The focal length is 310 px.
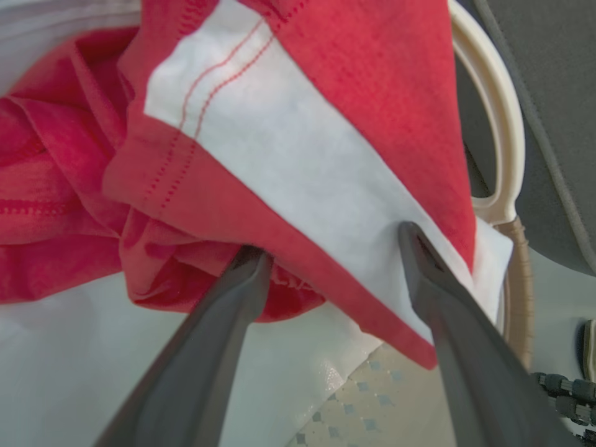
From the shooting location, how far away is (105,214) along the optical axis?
0.389 feet

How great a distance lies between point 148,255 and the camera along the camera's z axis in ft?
0.357

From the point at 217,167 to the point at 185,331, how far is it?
44mm

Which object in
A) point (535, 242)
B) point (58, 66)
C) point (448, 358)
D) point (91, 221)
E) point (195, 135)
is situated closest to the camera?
point (448, 358)

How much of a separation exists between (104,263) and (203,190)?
8.1 centimetres

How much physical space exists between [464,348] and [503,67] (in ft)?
0.314

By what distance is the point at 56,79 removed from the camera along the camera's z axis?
111mm

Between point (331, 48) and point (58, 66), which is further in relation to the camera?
point (58, 66)

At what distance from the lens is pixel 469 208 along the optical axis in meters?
0.096

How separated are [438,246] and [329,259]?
1.48 inches

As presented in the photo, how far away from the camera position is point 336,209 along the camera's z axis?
0.305 ft

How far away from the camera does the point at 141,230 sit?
109 millimetres

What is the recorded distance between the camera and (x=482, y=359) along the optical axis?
0.057 m

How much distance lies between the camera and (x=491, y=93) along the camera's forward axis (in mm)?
100

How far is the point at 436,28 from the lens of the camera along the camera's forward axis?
0.274 feet

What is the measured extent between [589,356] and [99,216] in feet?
2.197

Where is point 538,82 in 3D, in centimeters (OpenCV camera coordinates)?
(17.9, -10.5, 20.1)

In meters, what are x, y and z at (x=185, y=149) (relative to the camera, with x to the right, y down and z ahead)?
(-0.032, -0.021, 0.089)

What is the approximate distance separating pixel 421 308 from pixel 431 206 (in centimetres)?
3.4

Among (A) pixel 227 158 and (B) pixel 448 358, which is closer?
(B) pixel 448 358

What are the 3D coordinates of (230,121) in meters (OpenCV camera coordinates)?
(-0.018, -0.028, 0.085)

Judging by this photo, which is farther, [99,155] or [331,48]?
[99,155]

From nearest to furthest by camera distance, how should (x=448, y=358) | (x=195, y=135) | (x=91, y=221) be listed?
(x=448, y=358) < (x=195, y=135) < (x=91, y=221)
